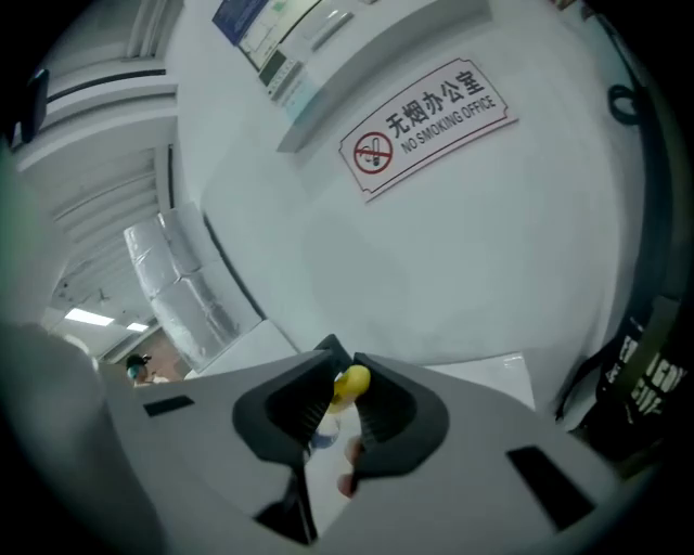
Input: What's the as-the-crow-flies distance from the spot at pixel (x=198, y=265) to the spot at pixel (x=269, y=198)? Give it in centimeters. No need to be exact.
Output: My estimate is 49 cm.
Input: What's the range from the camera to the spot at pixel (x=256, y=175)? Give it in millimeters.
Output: Estimated at 357 mm.
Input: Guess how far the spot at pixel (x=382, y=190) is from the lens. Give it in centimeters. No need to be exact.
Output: Roughly 24 cm.
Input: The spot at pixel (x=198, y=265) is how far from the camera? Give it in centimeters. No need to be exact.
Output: The depth is 55 cm.
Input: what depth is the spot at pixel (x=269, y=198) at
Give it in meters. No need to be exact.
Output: I'd say 0.37 m.
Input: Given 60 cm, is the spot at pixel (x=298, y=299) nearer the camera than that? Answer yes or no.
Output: Yes
